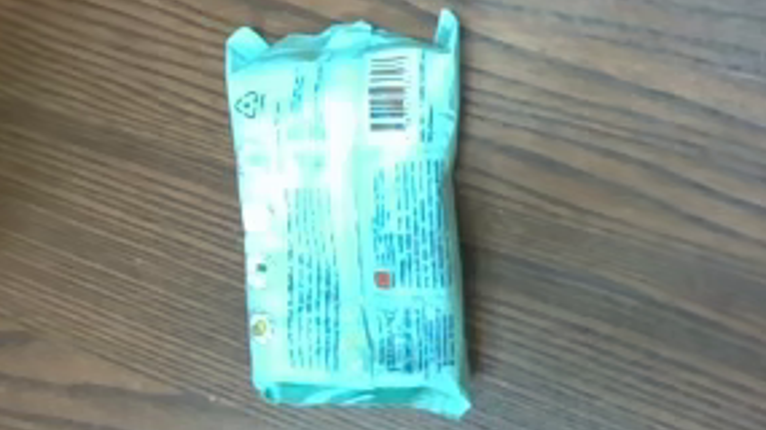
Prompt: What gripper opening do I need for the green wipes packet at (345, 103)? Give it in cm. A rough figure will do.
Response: 7 centimetres

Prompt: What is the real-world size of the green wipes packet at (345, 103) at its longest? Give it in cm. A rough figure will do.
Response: 12 centimetres

